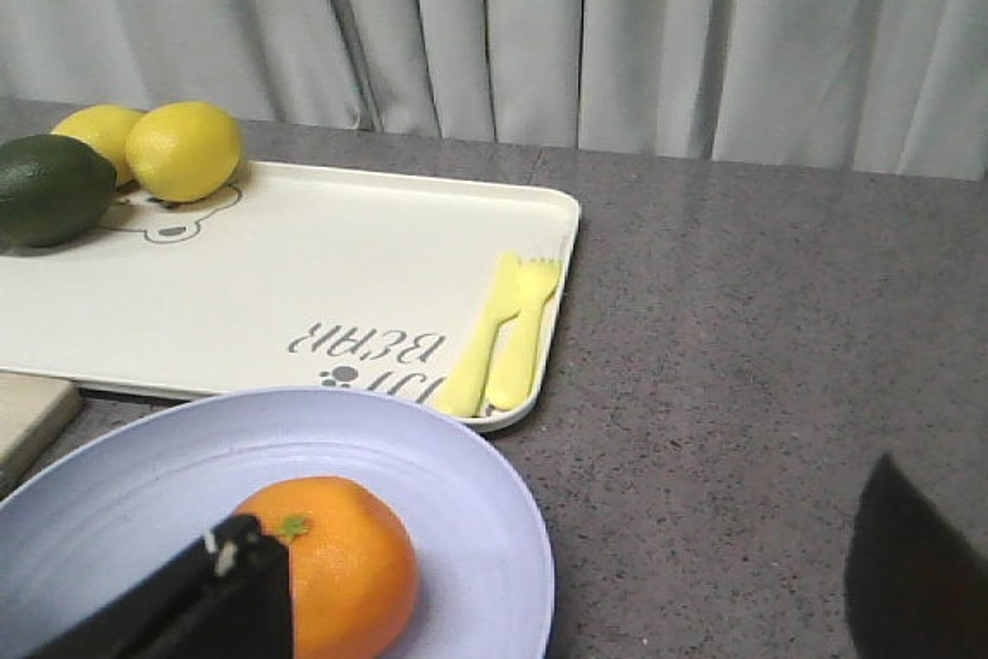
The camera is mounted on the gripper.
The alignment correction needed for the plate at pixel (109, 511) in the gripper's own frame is 7.4 in left and 4.9 in down.
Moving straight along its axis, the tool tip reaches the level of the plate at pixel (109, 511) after 8.4 in.
